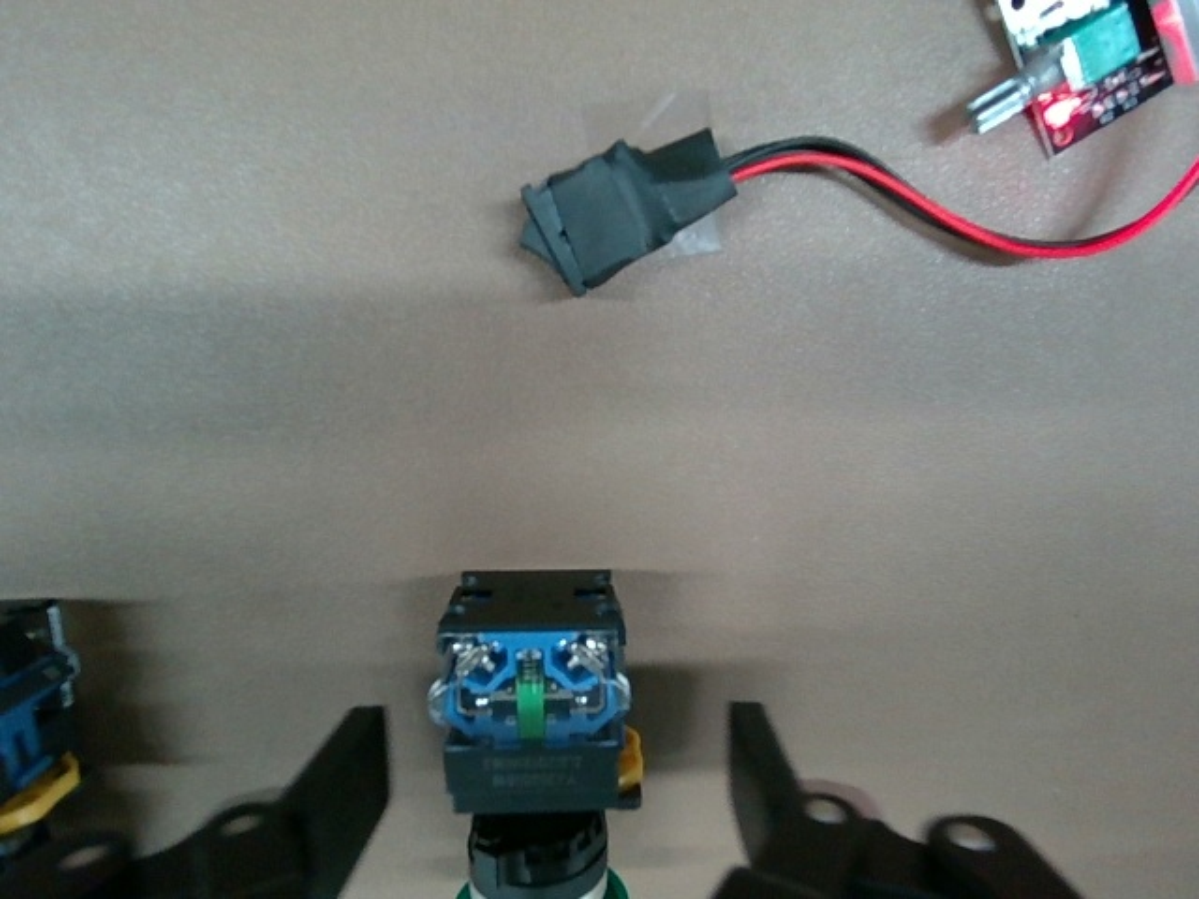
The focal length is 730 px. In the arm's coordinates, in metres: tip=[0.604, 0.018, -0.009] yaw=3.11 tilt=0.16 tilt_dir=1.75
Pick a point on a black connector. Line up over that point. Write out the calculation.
Black connector: pixel (619, 190)
Spot straight below the gripper: (559, 732)
Gap right in the image ≈ 0.014 m
Gap up in the image ≈ 0.115 m
Image right, in the arm's axes = (cos(yaw), sin(yaw)) = (cos(3.11), sin(3.11)) = (-1.000, 0.032)
Image up, in the arm's axes = (-sin(yaw), cos(yaw)) = (-0.032, -1.000)
Move = gap right × image right + gap up × image up = 0.014 × (-1.000, 0.032) + 0.115 × (-0.032, -1.000) = (-0.018, -0.115) m
New position = tip + move = (0.604, 0.018) + (-0.018, -0.115) = (0.586, -0.097) m
Length of the move = √((-0.018)² + (-0.115)²) = 0.116 m
Lined up to begin with (within 0.02 m)? 0.116 ≥ 0.02, so no
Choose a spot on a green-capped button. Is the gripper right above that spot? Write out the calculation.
Green-capped button: pixel (534, 703)
Spot straight below the gripper: (559, 732)
Gap right in the image ≈ -0.003 m
Gap up in the image ≈ 0.024 m
Image right, in the arm's axes = (cos(yaw), sin(yaw)) = (cos(3.11), sin(3.11)) = (-1.000, 0.032)
Image up, in the arm's axes = (-sin(yaw), cos(yaw)) = (-0.032, -1.000)
Move = gap right × image right + gap up × image up = -0.003 × (-1.000, 0.032) + 0.024 × (-0.032, -1.000) = (0.002, -0.024) m
New position = tip + move = (0.604, 0.018) + (0.002, -0.024) = (0.606, -0.006) m
Length of the move = √(0.002² + (-0.024)²) = 0.024 m
Lined up (within 0.02 m)? 0.024 ≥ 0.02, so no
